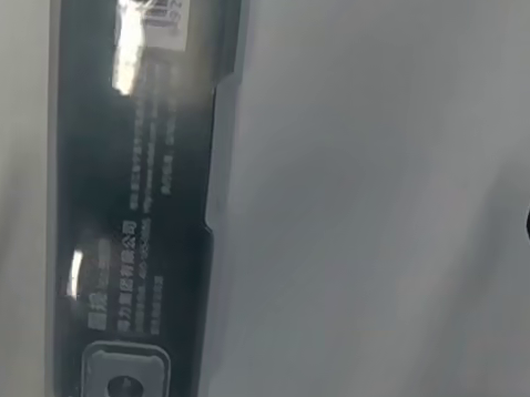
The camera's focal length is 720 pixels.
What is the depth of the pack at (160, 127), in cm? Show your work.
True span ≈ 3.5 cm
Edge pixels: (49, 126), (230, 129)
Span in the image = √((230 − 49)² + (129 − 126)²) = 181 px
Distance = focal length × true span / span in the image = 720 × 3.5 / 181 = 13.9 cm
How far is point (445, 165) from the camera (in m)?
0.15
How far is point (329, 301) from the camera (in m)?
0.17
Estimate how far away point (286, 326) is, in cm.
16.8
